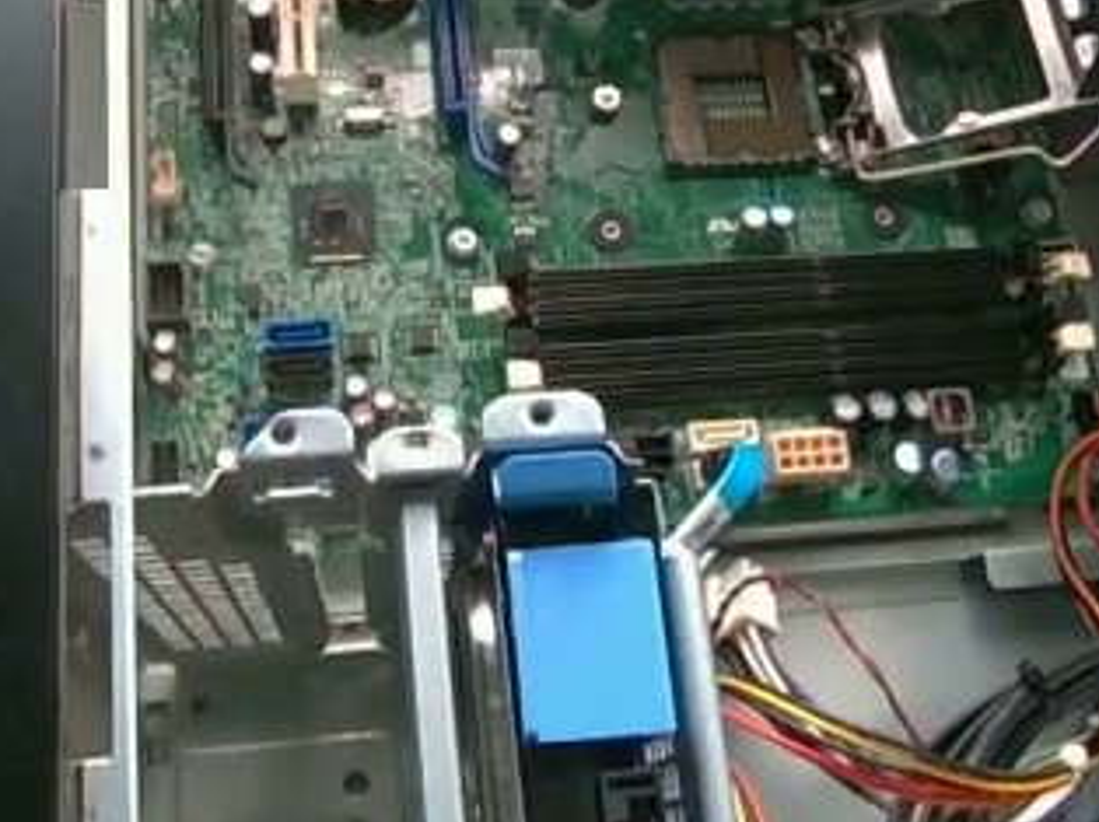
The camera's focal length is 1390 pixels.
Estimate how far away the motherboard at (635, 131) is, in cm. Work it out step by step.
True span ≈ 24.2 cm
Opposite edges: (153, 128), (1045, 135)
Apparent span = √((1045 - 153)² + (135 - 128)²) = 892 px
Distance = focal length × true span / apparent span = 1390 × 24.2 / 892 = 37.7 cm
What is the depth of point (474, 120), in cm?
36.8
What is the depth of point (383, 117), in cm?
37.5
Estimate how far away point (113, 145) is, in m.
0.198
